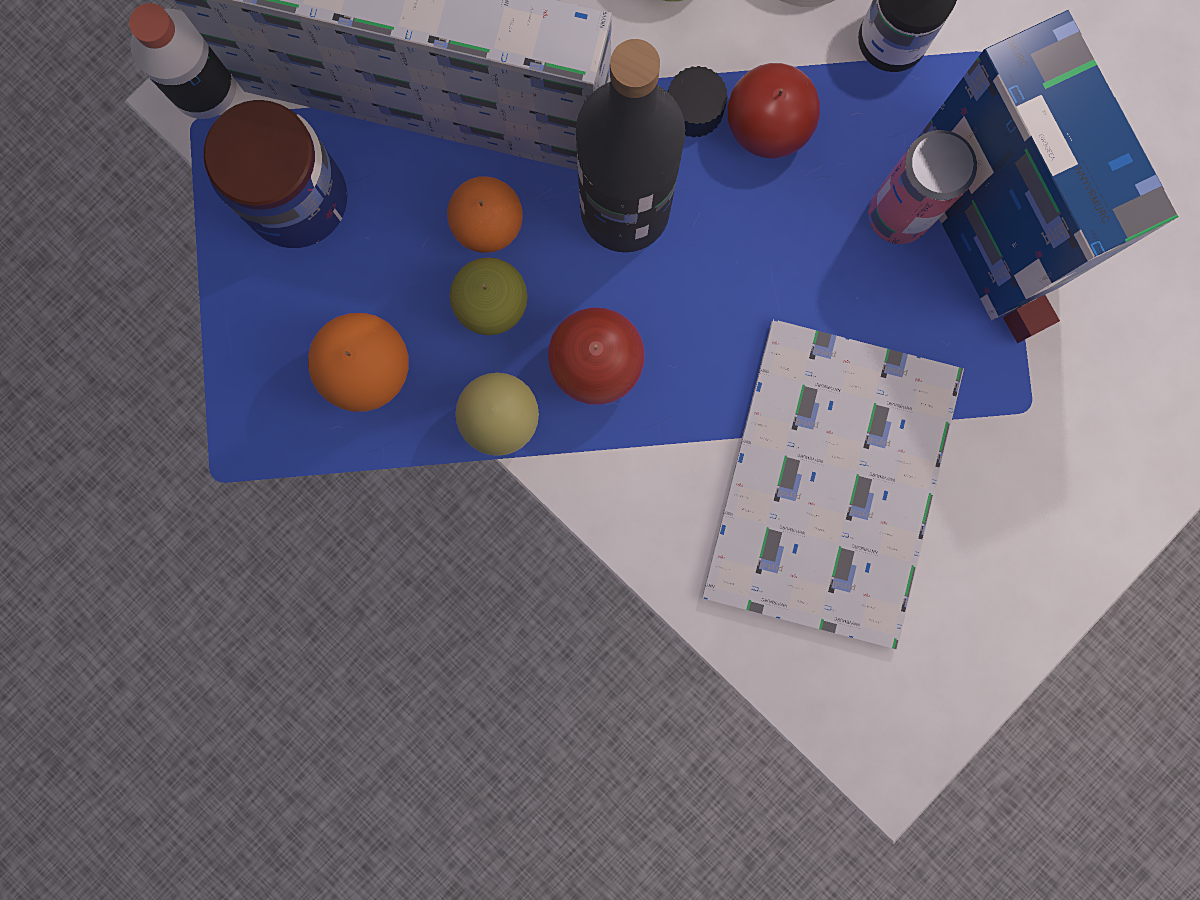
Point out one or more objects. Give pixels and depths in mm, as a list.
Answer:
- bottle (180, 61): 938 mm

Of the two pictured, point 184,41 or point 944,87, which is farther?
point 944,87

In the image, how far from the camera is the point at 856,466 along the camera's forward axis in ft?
3.26

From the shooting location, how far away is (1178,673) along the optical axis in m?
1.63

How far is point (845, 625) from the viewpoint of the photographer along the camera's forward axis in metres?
0.98

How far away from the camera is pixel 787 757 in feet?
5.32

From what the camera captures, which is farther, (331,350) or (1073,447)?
(1073,447)

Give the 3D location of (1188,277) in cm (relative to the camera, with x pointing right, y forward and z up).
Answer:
(49.5, 101.9, 14.5)

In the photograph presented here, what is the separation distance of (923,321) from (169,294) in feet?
3.60

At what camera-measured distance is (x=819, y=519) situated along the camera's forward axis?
990 mm

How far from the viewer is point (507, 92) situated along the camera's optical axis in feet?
2.91

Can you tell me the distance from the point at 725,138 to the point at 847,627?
422mm

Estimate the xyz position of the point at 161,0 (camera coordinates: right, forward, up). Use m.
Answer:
(-0.622, 1.717, 0.638)

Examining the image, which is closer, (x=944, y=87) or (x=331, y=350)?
(x=331, y=350)

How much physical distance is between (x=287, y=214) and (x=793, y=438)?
0.44m

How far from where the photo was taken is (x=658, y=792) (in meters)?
1.62

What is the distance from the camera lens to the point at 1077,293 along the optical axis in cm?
101.8

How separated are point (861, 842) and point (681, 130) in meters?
1.11
